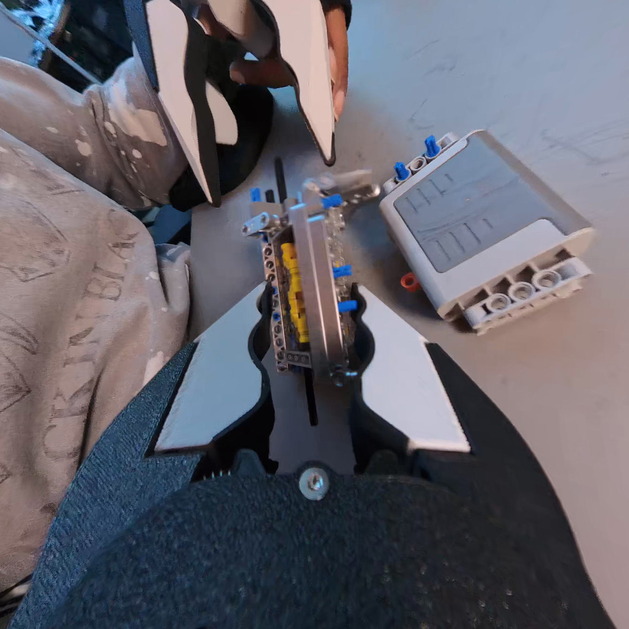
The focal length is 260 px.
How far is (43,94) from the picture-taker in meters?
0.267

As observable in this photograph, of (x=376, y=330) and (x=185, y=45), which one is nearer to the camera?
(x=376, y=330)

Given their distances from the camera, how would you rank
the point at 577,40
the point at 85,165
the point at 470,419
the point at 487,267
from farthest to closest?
the point at 85,165 → the point at 577,40 → the point at 487,267 → the point at 470,419

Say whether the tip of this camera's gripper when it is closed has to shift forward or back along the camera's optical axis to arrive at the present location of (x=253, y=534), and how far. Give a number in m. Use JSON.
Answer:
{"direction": "back", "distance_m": 0.108}

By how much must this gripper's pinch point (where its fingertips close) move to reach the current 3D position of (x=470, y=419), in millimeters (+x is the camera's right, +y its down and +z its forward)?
(40, 42, -84)

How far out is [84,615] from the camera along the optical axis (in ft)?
0.122

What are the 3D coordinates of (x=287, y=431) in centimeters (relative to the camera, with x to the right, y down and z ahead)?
(-1.8, 7.7, 17.3)

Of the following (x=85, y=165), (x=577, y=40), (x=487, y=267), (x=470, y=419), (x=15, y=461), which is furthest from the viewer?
(x=85, y=165)

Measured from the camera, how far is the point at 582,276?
88 mm

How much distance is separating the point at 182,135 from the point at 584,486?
24.6 cm

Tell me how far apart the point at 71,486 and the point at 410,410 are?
79 millimetres

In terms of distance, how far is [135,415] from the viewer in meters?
0.068

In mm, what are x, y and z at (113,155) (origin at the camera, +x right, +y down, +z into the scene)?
(-234, -185, 307)

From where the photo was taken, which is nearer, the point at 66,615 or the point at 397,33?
the point at 66,615

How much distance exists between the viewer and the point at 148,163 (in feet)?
1.017

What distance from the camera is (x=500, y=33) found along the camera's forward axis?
0.497 feet

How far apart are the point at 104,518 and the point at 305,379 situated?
0.128 meters

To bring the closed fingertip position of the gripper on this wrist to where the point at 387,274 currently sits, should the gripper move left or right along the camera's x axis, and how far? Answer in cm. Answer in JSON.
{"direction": "right", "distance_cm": 4.4}

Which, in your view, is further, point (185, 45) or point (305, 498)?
point (185, 45)

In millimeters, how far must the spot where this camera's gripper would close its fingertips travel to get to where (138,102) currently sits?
294

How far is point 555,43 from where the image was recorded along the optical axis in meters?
0.134

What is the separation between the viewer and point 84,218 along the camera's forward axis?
0.787 ft

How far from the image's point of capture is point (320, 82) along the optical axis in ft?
0.427

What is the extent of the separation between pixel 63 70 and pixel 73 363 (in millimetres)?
3448

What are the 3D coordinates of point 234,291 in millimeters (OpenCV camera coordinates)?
(-73, -21, 241)

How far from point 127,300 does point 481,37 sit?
31.9cm
